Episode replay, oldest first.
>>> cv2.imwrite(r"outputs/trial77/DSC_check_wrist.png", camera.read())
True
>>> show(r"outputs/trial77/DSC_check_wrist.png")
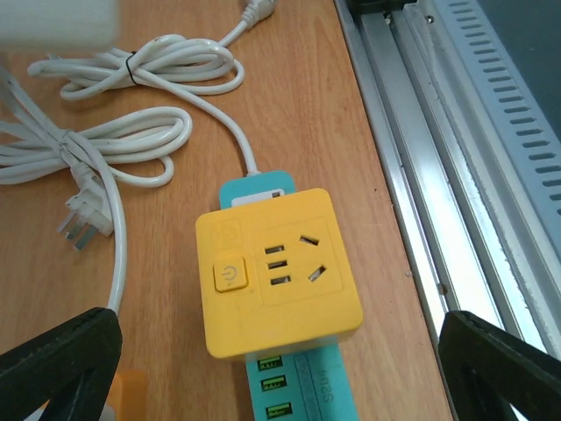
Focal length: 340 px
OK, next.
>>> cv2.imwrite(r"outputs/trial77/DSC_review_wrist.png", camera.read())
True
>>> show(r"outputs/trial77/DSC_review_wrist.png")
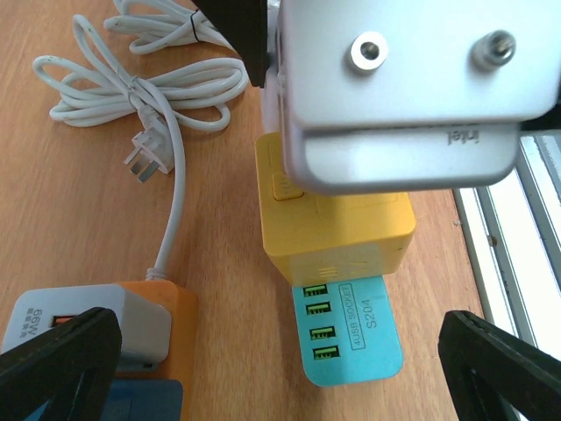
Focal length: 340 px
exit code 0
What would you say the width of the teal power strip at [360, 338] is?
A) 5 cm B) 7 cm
A) 5 cm
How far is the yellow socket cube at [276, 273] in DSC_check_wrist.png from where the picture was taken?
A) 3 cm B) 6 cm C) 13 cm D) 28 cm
C) 13 cm
